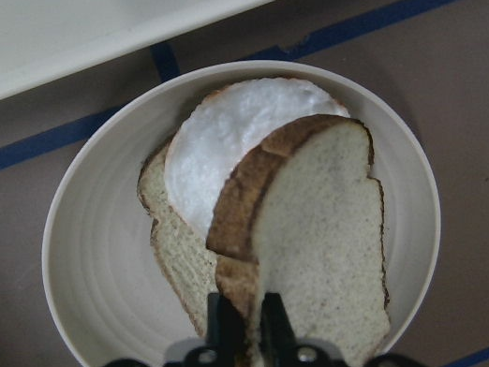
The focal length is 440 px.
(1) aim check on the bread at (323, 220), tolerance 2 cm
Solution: no
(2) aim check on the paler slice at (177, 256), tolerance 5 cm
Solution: yes
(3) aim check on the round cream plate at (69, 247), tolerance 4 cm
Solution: no
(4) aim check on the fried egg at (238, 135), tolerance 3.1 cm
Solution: no
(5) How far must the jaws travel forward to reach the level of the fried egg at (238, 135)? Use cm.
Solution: Still 4.2 cm.
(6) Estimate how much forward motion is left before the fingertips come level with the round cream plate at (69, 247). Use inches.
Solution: Approximately 2.0 in.
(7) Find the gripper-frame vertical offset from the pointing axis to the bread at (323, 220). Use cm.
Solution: It's 3.4 cm up in the gripper's frame.
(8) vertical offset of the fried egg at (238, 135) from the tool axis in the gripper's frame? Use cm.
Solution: Shift 6.6 cm up.
